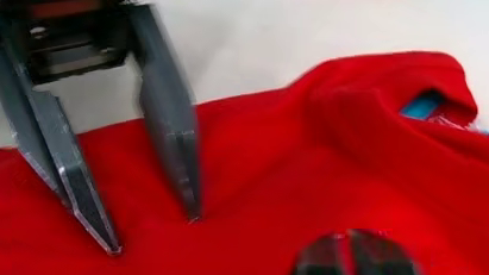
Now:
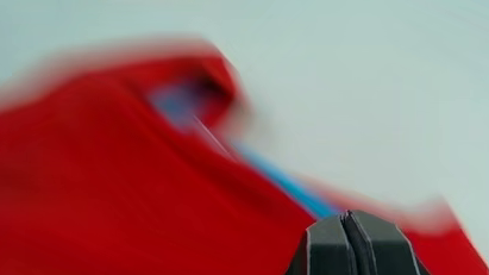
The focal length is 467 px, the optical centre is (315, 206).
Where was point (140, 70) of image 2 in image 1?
[381, 74]
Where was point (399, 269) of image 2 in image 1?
on the gripper
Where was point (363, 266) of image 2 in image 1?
on the gripper
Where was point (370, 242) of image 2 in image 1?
on the gripper
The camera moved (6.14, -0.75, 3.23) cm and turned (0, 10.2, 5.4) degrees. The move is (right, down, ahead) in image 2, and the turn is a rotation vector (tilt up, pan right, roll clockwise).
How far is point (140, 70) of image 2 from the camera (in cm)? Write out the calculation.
Match in image 1: (381, 74)
Lens distortion: small
Without the rotation = (381, 74) rotated by (0, -10.2, -5.4) degrees = (285, 73)
Parallax in x = 285 - 140 = 145 px
Pixels from centre = 285 - 315 = -30 px
Depth = (focal length · move right - pixels from centre · move ahead) / parallax = (467 · 6.14 - (-30) · 3.23) / 145 = (2867.38 - (-96.9)) / 145 = 2964.28 / 145 = 20.4 cm
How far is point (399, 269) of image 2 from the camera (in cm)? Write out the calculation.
Match in image 1: it moves with the camera, so can't triangulate
Estimated depth ≈ 6.9 cm
